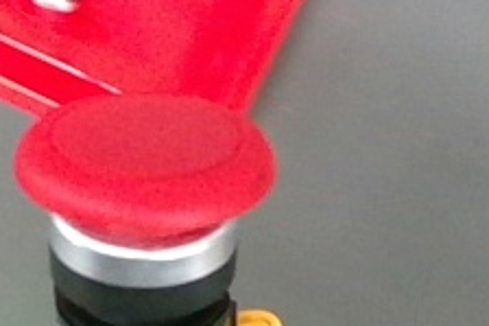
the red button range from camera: 11.4cm
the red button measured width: 3.6cm
